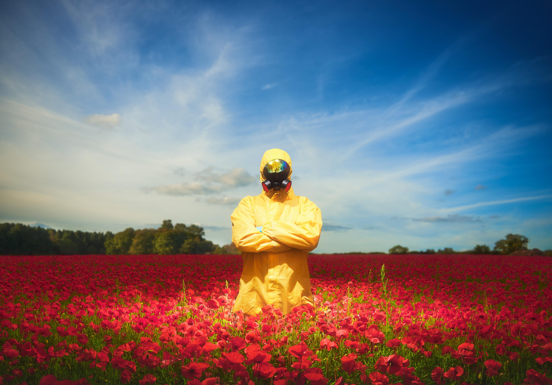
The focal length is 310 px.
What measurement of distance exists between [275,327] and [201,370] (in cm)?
154

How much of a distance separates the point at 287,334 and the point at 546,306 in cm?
504

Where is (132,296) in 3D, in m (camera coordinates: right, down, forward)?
(-2.83, 2.05, 6.03)

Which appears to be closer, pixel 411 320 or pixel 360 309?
pixel 411 320

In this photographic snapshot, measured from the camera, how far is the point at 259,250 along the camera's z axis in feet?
12.9

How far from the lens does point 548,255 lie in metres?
25.0

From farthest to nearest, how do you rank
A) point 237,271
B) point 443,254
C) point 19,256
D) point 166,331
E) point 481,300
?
point 443,254
point 19,256
point 237,271
point 481,300
point 166,331

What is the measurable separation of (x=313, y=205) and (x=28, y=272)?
853cm

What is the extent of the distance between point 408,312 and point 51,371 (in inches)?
160

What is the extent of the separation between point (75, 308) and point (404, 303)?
5.87 meters

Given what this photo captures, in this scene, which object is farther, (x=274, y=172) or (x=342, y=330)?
(x=274, y=172)

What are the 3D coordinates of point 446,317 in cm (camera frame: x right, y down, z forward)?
(221, 163, 397)

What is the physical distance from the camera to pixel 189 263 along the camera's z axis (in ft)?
41.7

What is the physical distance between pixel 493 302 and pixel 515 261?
39.1 ft

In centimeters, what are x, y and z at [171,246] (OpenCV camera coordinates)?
(-1516, 782, 4412)

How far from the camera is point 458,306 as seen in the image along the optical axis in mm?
5828

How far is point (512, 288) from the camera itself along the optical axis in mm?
7820

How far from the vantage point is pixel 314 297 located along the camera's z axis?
5.20 meters

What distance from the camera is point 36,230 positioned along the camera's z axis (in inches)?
1258

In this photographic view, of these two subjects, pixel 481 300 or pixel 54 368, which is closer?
pixel 54 368

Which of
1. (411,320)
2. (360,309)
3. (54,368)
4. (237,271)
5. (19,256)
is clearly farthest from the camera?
(19,256)

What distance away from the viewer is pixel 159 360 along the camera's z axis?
242 cm

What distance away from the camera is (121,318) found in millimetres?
3621
